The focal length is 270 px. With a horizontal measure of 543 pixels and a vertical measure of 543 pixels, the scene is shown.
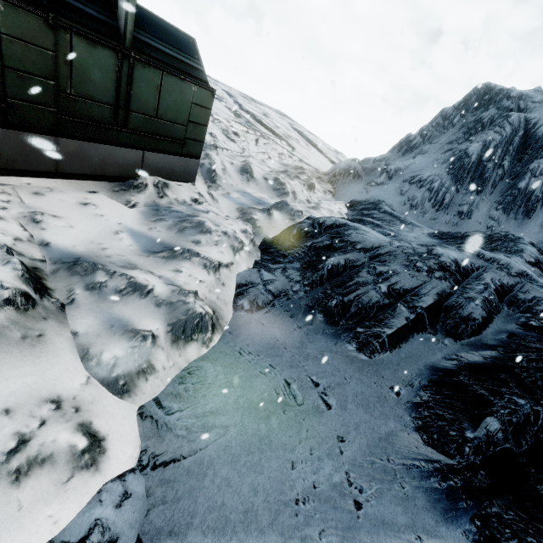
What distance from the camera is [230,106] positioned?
25328 millimetres

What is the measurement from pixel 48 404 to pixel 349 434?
3.53 meters

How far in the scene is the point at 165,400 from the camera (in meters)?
3.58

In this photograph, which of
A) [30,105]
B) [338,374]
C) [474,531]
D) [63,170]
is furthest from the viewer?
[63,170]

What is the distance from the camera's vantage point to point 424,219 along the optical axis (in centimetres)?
1703

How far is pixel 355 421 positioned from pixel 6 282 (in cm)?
469

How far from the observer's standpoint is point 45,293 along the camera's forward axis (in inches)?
140

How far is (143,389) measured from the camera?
3553mm

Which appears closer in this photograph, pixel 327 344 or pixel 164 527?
pixel 164 527

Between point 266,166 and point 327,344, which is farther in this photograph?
point 266,166

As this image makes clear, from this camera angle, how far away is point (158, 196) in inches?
278

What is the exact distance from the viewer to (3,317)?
305cm

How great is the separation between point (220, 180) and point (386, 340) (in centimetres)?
825

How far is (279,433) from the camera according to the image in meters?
3.49

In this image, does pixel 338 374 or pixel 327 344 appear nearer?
pixel 338 374

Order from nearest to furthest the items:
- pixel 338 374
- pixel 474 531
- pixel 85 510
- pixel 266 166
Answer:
pixel 85 510
pixel 474 531
pixel 338 374
pixel 266 166

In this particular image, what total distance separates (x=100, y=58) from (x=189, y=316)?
517 centimetres

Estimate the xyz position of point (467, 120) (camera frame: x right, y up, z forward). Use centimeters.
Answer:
(1427, 1100, 1972)

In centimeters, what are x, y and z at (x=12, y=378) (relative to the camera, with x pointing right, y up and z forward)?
(-271, -112, 284)

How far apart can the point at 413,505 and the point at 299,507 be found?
51.0 inches

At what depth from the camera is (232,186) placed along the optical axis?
1062cm

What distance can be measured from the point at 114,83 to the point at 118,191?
2196 millimetres

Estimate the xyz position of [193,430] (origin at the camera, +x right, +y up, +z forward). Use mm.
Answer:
(-948, -1943, 3316)
